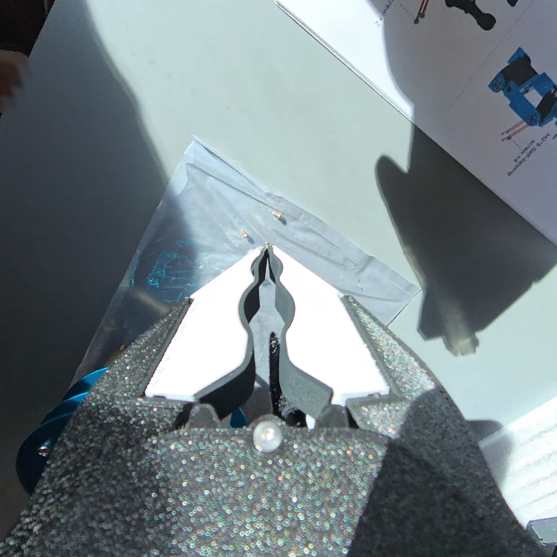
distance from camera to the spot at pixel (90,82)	13 cm
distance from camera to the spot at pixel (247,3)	12 cm
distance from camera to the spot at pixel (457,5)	12 cm
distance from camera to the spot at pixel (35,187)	14 cm
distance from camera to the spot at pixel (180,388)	6 cm
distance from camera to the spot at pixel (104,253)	16 cm
